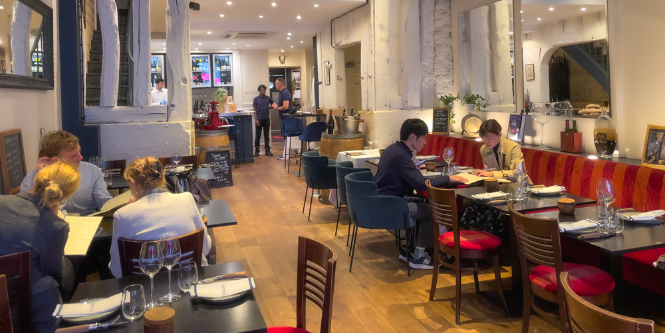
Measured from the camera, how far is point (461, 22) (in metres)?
7.29

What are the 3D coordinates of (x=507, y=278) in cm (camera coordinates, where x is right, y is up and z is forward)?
(147, -94, 421)

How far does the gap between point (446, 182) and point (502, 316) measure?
1177mm

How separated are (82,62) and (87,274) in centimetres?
276

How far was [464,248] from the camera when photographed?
3488 mm

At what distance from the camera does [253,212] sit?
676cm

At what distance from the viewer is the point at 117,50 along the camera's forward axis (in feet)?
19.0

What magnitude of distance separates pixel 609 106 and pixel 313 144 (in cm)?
699

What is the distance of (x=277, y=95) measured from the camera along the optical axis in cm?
1753

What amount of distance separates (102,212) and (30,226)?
40.5 inches

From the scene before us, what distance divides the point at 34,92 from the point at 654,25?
17.4 ft

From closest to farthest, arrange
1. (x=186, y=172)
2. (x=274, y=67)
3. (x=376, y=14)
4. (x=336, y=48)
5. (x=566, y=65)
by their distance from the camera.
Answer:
(x=186, y=172), (x=566, y=65), (x=376, y=14), (x=336, y=48), (x=274, y=67)

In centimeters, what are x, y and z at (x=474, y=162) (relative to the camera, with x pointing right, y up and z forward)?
(175, 5, 619)

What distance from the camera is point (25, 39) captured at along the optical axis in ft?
12.6

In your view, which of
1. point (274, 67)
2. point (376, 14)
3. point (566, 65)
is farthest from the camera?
point (274, 67)

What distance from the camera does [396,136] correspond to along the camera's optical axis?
25.8 feet

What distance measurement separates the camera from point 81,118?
5523mm

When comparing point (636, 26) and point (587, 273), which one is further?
point (636, 26)

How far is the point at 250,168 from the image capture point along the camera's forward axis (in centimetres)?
1038

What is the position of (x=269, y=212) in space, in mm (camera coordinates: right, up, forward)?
(-839, -617, 6699)

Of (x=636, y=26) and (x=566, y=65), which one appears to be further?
(x=566, y=65)

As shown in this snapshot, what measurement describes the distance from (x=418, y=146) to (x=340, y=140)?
10.1 feet

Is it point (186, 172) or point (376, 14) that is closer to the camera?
point (186, 172)
